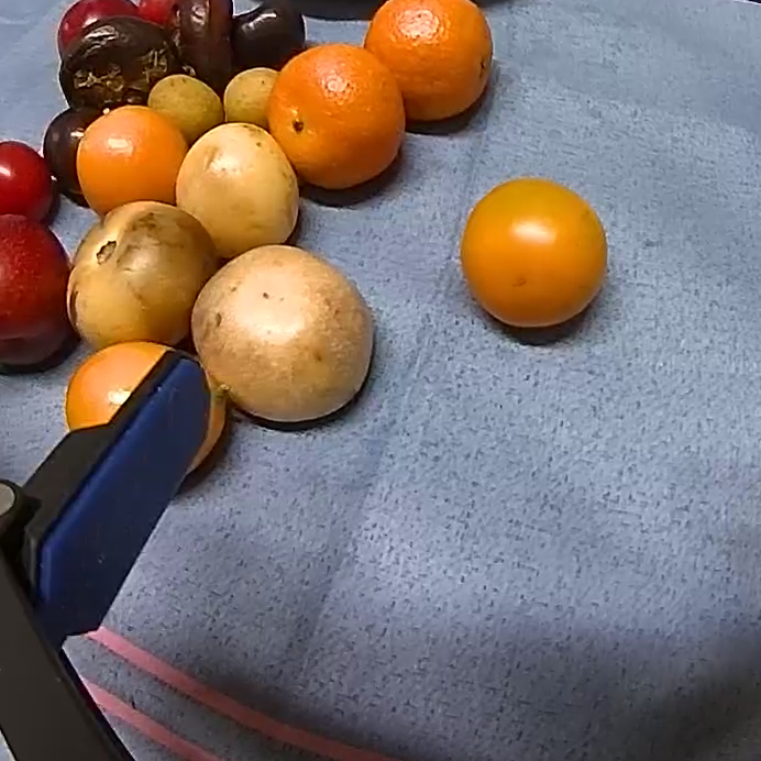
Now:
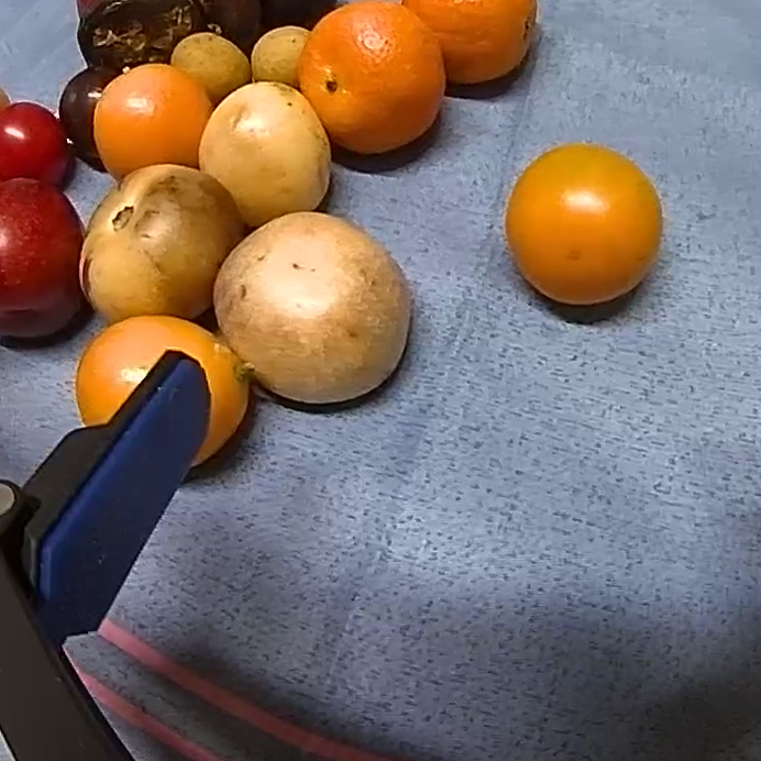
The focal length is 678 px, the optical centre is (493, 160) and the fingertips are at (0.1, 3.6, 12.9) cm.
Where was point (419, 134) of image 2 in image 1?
[381, 170]
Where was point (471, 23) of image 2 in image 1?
[428, 65]
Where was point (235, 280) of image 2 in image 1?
[211, 309]
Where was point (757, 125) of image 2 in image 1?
[705, 155]
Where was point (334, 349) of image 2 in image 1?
[302, 371]
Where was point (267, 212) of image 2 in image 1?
[239, 246]
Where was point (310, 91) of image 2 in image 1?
[278, 131]
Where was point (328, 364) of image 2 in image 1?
[296, 386]
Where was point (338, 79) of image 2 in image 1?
[304, 120]
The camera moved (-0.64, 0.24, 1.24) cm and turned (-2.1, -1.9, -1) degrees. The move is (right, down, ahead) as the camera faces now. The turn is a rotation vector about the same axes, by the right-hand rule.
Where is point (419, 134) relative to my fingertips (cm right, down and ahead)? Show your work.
In image 1: (381, 170)
Lens distortion: too large to triangulate
Depth ≈ 19.4 cm
Right of the camera = (x - centre x) · depth / focal length = (419 - 493) · 19.4 / 678 = -2.1 cm
Down from the camera = (y - centre y) · depth / focal length = (134 - 160) · 19.4 / 678 = -0.7 cm
Offset = (right, down, depth) - fingertips = (-2.1, -0.7, 19.4) - (0.1, 3.6, 12.9) = (-2.2, -4.3, 6.5) cm
Between the fingers? no
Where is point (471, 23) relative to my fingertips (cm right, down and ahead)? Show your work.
In image 1: (428, 65)
Lens distortion: small
With the camera's turn undone = (428, 65) rotated by (2.1, 1.9, 1) degrees = (452, 39)
Disparity in x = 452 - 471 = -19 px
Pixels from centre = 452 - 493 = -41 px
Depth = (focal length · move right - pixels from centre · move ahead) / disparity = (678 · (-0.64) - (-41) · 1.24) / (-19) = (-433.92 - (-50.84)) / (-19) = -383.08 / (-19) = 20.2 cm
Right of the camera = (x - centre x) · depth / focal length = (471 - 493) · 20.2 / 678 = -0.7 cm
Down from the camera = (y - centre y) · depth / focal length = (23 - 160) · 20.2 / 678 = -4.1 cm
Offset = (right, down, depth) - fingertips = (-0.7, -4.1, 20.2) - (0.1, 3.6, 12.9) = (-0.8, -7.7, 7.3) cm
Between the fingers? no
